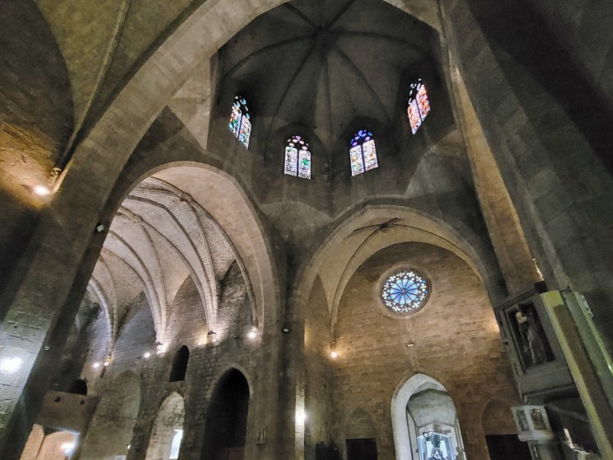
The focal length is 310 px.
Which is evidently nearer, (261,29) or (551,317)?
(551,317)

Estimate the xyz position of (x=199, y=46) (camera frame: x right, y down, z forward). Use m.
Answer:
(-2.10, -3.55, 6.73)

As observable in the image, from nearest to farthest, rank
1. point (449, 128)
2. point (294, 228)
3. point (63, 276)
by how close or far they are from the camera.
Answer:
point (63, 276) → point (449, 128) → point (294, 228)

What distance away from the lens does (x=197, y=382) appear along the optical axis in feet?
38.1

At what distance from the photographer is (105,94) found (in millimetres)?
6005

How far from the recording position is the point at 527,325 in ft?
13.2

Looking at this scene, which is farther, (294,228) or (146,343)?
(146,343)

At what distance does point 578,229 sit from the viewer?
2090mm

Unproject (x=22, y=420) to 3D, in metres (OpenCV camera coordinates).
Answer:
(-3.73, 2.54, 4.00)

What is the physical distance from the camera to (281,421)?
8.87 meters

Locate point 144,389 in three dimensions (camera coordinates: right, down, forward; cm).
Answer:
(-673, 673, 1264)

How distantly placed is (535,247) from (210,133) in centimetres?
859

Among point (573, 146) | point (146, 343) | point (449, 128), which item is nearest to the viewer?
point (573, 146)

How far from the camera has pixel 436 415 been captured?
15065 millimetres

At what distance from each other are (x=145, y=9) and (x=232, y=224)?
19.4ft

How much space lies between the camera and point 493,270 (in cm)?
799

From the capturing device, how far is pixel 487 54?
10.6ft

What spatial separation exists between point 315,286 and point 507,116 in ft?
34.1

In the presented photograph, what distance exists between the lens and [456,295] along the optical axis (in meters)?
11.7

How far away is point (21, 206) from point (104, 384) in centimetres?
1267

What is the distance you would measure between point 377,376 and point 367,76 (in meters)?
11.8

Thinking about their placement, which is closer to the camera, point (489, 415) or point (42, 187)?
point (42, 187)

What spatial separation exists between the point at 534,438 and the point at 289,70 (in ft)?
43.5
